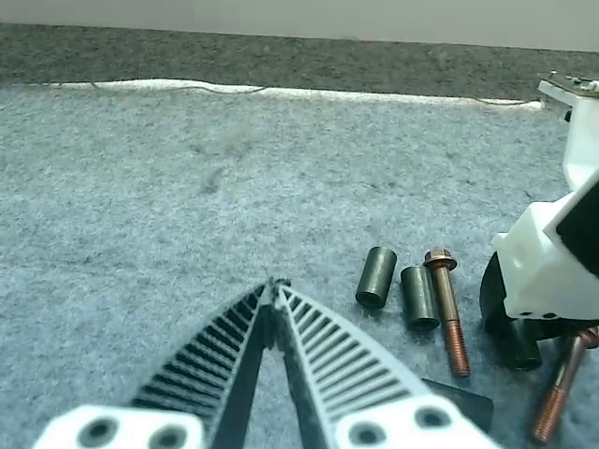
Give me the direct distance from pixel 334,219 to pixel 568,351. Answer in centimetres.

15.5

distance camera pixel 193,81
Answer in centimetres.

39.3

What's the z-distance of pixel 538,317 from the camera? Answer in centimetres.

18.8

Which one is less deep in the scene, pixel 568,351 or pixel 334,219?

pixel 568,351

